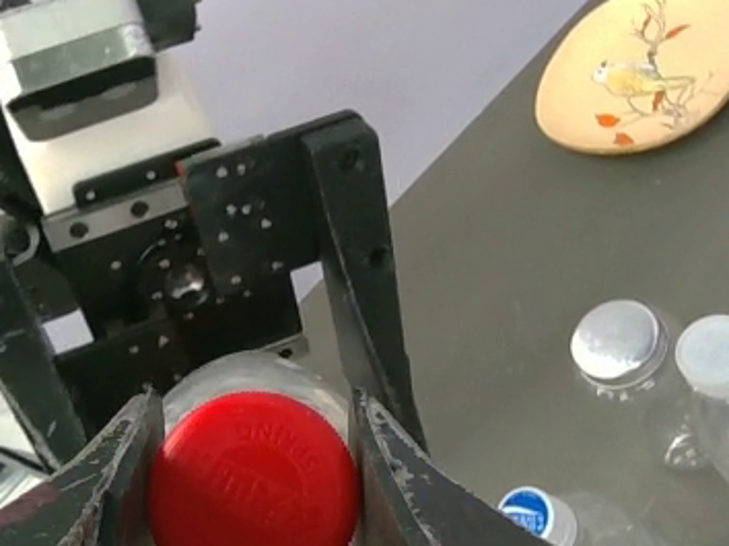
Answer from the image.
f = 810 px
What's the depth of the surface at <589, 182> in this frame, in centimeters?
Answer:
around 73.9cm
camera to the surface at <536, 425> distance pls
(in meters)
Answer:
around 0.640m
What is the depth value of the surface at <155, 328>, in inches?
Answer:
around 10.4in
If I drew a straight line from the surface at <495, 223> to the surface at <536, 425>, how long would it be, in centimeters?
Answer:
around 21.9cm
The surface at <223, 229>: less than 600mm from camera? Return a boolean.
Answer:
true
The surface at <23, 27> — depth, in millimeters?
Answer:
around 202mm
